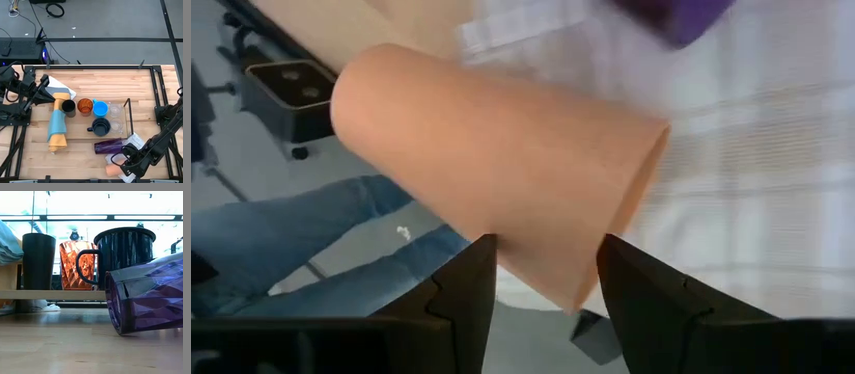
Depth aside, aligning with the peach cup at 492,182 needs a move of 2.0 cm left and 1.9 cm up.
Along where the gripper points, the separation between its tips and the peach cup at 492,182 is 1.0 cm.
